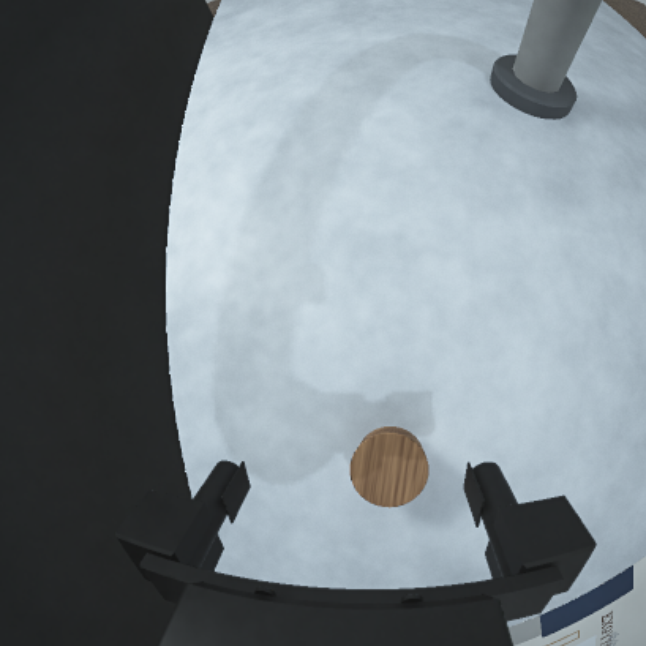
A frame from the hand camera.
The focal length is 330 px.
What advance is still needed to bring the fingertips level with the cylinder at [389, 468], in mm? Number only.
46
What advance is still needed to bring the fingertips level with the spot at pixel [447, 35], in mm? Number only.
244
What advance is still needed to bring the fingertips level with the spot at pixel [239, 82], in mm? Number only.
232
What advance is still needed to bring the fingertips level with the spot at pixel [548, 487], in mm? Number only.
57
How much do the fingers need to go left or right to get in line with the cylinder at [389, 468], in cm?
1.6 right
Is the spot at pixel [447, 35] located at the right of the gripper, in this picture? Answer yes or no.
Yes
